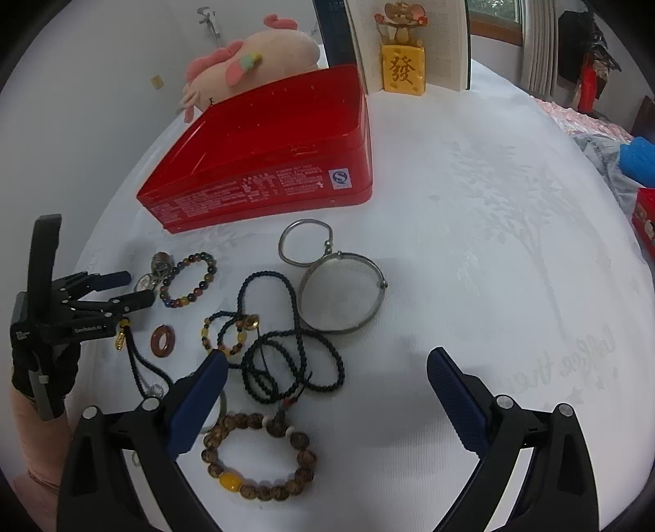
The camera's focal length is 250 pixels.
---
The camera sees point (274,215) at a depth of 22.7 cm.
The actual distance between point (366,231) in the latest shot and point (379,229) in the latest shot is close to 1.0 cm.
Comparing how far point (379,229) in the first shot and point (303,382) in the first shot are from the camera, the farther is point (379,229) in the first shot.
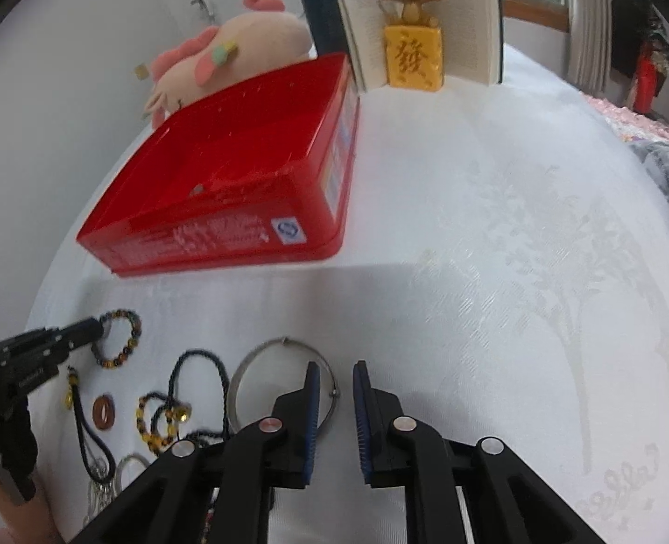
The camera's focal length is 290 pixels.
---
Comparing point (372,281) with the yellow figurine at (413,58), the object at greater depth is the yellow figurine at (413,58).
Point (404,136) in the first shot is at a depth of 24.7 cm.
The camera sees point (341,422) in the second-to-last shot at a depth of 13.1 cm.
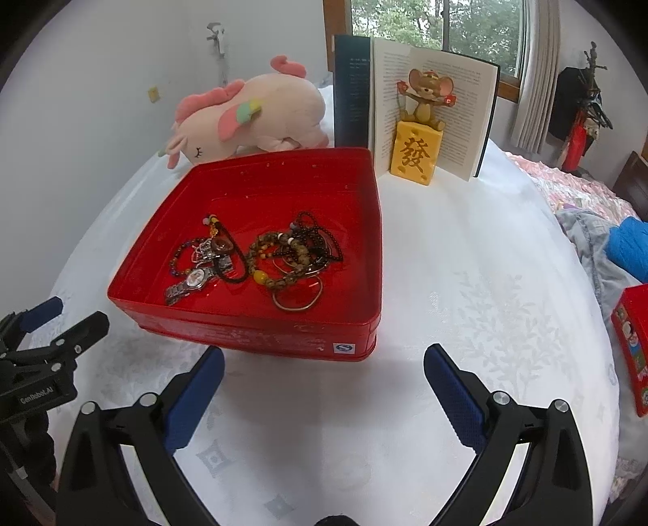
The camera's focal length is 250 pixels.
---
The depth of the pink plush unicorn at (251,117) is 33.3 cm.
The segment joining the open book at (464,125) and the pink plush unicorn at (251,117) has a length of 33.4 cm.
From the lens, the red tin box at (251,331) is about 16.3 cm away.
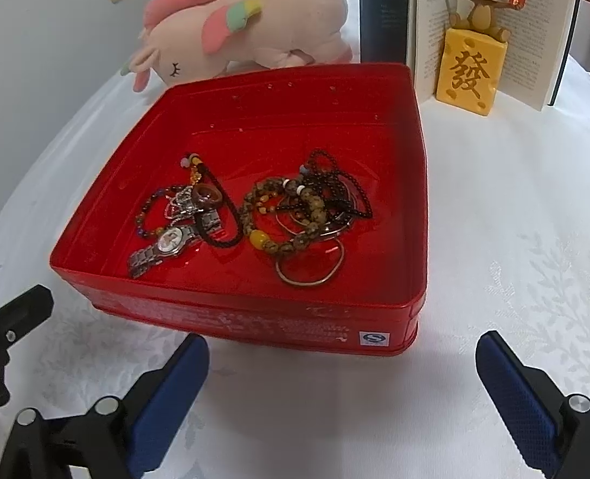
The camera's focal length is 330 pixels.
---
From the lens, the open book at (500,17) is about 25.7 cm away.
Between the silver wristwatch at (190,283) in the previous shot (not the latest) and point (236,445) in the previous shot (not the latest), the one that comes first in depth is point (236,445) in the previous shot (not the latest).
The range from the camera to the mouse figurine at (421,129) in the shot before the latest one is 28.2 cm.
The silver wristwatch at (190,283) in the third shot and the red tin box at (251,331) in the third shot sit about 13.1 cm from each other.
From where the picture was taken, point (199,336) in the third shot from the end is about 17.2 cm away.
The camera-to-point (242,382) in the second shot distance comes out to 14.7 cm.
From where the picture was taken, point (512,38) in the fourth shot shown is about 26.5 cm away.
